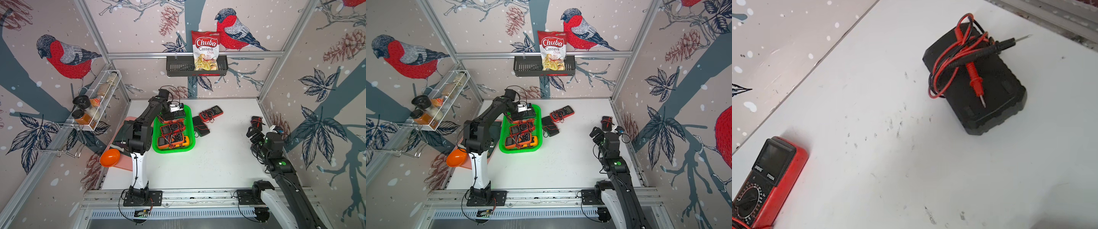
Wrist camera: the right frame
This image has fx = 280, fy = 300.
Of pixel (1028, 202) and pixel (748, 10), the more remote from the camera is pixel (748, 10).
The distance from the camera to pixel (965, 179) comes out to 30.3 centimetres.
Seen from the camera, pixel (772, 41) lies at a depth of 52.3 centimetres.
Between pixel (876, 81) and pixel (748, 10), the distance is 27.7 centimetres.
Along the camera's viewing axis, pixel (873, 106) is 41.4 centimetres out.
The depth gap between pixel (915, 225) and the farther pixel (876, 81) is 13.8 centimetres.
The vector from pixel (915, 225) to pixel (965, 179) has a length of 6.9 centimetres.
